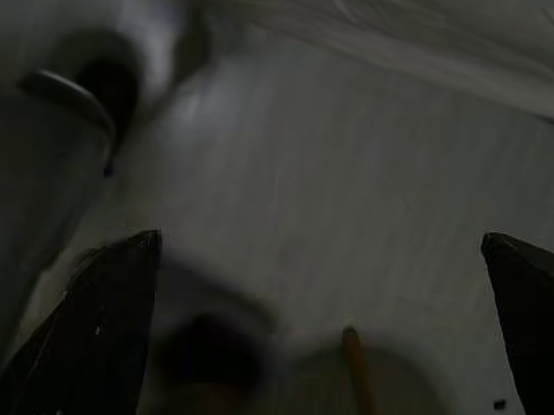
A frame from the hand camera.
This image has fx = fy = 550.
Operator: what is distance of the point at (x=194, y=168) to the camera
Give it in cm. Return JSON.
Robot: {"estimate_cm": 65.5}
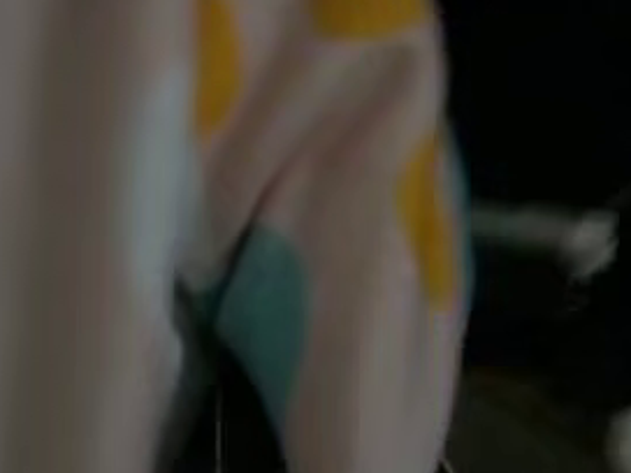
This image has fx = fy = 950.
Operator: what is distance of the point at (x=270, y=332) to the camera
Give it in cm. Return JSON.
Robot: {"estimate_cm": 7.7}
